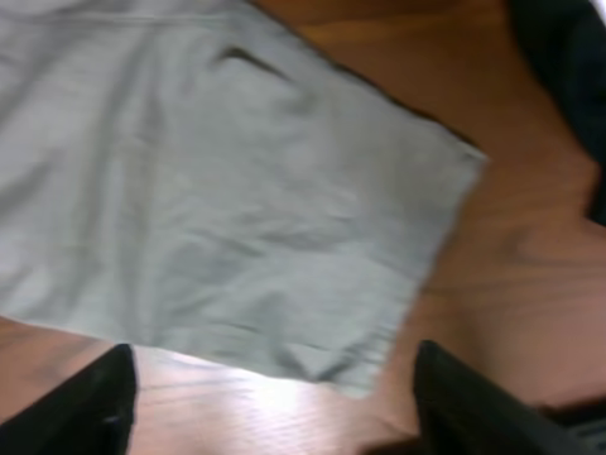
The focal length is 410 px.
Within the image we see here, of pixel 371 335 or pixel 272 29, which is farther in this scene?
pixel 371 335

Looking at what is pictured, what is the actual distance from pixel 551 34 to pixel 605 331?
0.949 feet

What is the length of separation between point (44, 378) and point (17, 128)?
0.213m

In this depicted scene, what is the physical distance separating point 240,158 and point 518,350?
12.80 inches

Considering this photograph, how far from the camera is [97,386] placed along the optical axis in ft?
0.242

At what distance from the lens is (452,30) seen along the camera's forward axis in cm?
34.5

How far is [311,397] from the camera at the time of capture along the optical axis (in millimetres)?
387

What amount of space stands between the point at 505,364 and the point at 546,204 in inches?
6.28

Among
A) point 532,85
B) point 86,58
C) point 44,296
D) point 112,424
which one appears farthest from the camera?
point 532,85

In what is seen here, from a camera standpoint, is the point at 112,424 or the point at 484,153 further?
the point at 484,153

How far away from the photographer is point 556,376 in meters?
0.428

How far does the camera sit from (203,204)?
336 mm

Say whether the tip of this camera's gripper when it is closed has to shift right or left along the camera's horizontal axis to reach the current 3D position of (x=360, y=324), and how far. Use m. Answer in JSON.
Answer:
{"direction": "right", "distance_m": 0.059}

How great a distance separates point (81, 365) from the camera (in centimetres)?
34.4

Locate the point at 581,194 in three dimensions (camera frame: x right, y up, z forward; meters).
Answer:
(0.255, 0.031, 0.394)

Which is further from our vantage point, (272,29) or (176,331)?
(176,331)

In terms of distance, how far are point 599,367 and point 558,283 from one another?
0.106 metres

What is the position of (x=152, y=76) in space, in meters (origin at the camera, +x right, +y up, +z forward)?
(-0.118, 0.118, 0.311)

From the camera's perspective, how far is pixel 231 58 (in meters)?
0.319

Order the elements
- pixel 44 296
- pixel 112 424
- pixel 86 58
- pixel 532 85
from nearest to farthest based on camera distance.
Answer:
pixel 112 424
pixel 86 58
pixel 44 296
pixel 532 85

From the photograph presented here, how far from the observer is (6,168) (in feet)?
0.997

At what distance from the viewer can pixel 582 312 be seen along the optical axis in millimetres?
419

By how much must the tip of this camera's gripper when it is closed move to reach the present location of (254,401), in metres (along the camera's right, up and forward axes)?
(-0.038, -0.127, 0.283)

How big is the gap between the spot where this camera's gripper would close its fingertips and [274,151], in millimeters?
263

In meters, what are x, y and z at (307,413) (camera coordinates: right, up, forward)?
(0.004, -0.177, 0.389)

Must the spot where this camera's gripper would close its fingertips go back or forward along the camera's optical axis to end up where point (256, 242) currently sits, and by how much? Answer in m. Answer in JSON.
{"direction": "forward", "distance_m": 0.254}

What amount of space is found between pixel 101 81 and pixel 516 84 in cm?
34.4
